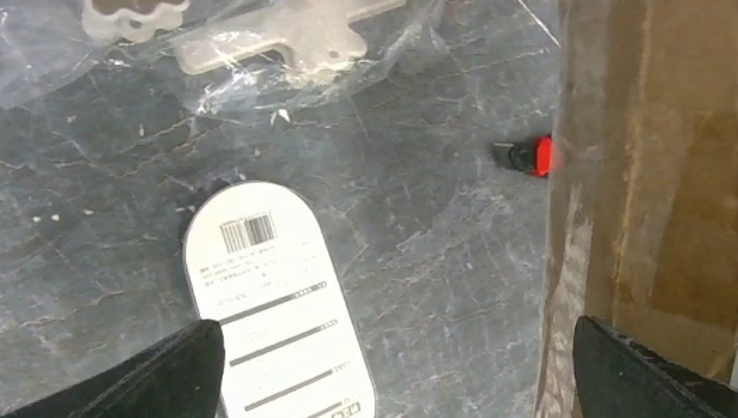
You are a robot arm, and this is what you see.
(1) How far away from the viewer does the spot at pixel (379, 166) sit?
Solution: Approximately 37.1 centimeters.
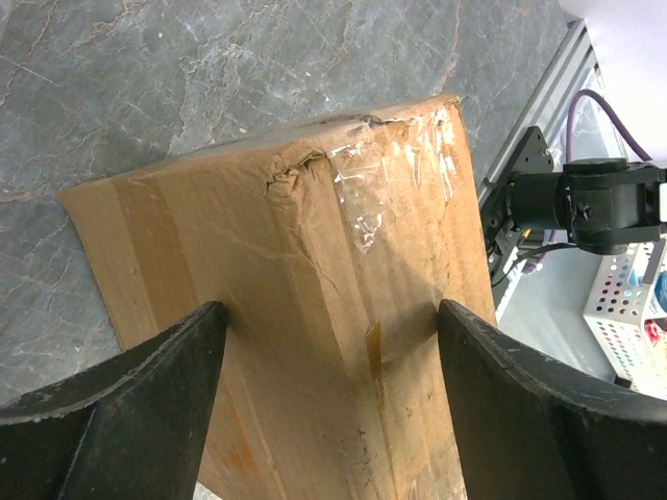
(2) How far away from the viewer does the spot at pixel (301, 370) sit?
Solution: Approximately 12.7 centimeters.
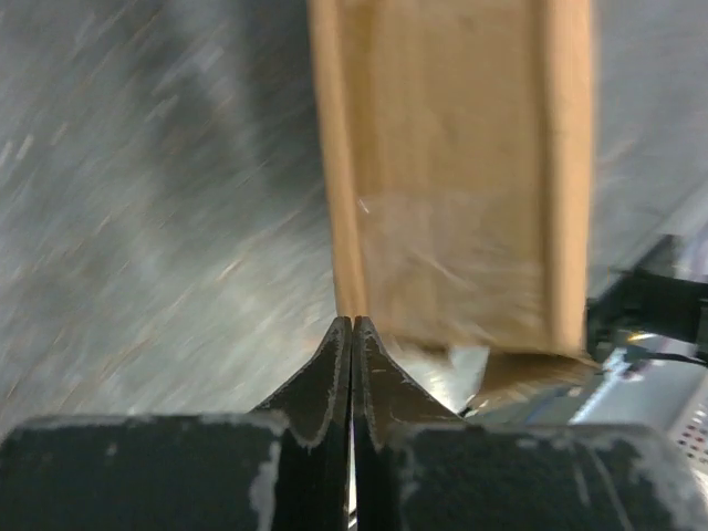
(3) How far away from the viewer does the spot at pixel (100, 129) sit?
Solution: Approximately 20.7 centimeters.
